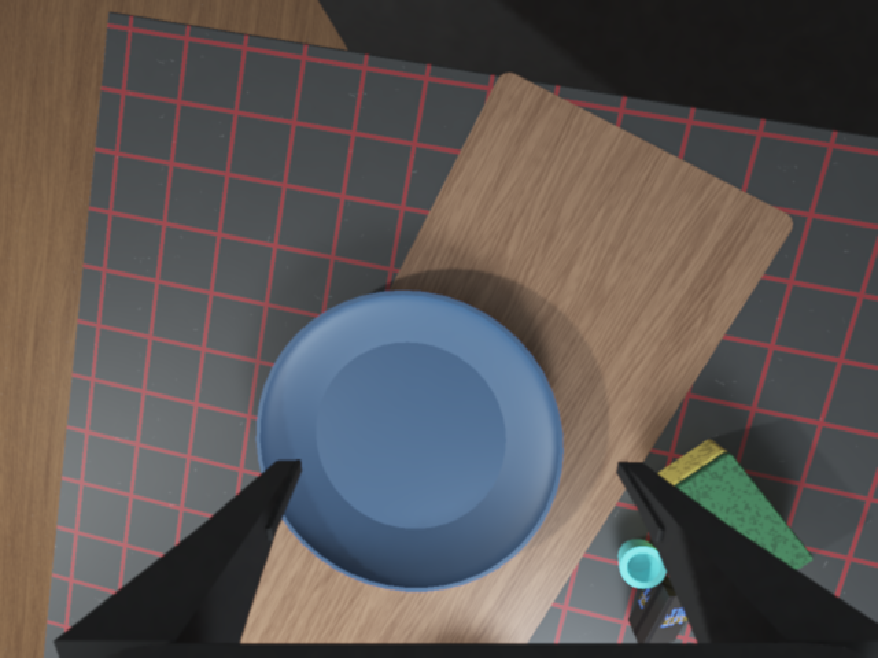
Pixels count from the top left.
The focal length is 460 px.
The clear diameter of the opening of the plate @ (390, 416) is 232 millimetres.
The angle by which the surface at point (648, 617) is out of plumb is 1°.
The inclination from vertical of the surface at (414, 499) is 90°.
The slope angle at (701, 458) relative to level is 89°.
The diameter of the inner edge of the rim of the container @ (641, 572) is 24 millimetres.
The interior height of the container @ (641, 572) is 11 millimetres.
